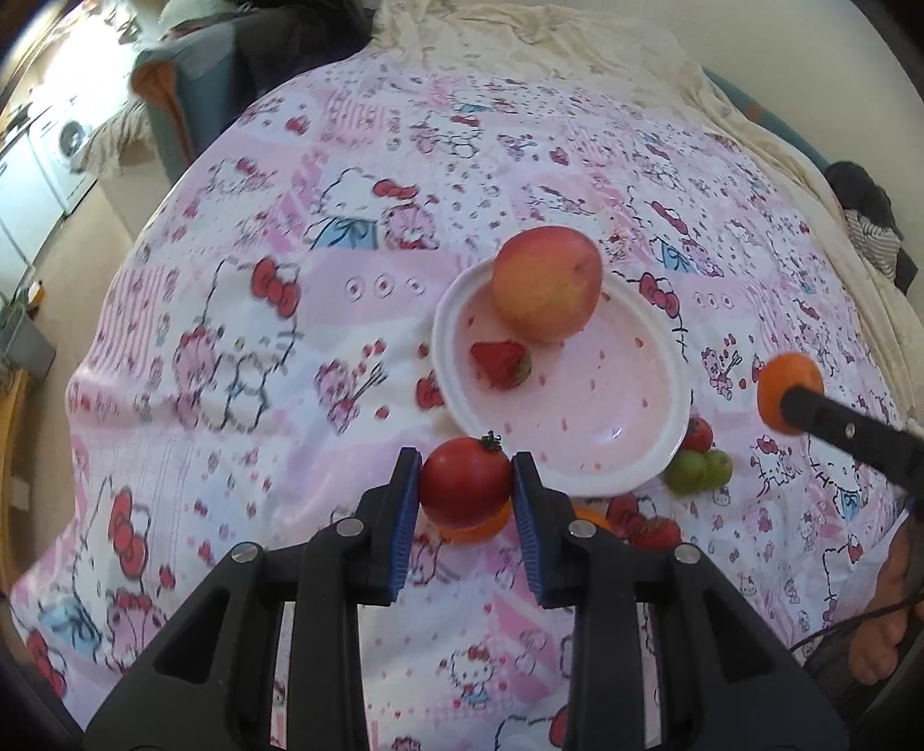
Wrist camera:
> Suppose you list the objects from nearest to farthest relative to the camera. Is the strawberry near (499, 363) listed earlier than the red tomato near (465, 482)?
no
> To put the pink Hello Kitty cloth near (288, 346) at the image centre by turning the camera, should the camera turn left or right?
left
